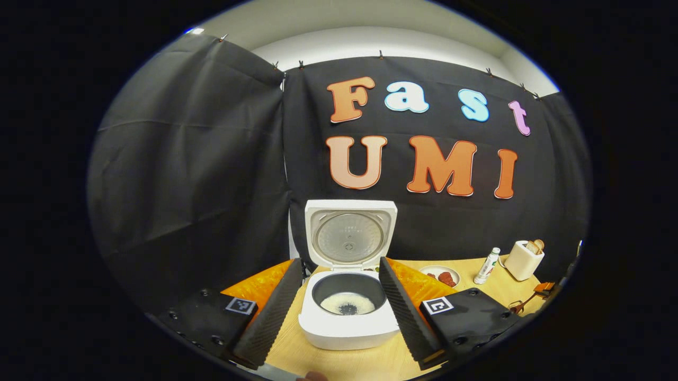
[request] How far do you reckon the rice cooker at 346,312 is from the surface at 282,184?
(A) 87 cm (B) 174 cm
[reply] A
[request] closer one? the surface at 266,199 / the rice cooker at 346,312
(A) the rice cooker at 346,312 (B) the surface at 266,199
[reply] A
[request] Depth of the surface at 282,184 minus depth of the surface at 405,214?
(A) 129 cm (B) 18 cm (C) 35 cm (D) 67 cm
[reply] B
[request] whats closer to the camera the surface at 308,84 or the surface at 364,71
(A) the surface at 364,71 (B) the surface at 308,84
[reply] A
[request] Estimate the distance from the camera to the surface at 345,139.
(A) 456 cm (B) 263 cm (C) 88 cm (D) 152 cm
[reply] C
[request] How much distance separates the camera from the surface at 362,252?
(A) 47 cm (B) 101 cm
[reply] A
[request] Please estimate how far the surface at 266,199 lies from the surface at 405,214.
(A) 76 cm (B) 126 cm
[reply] A
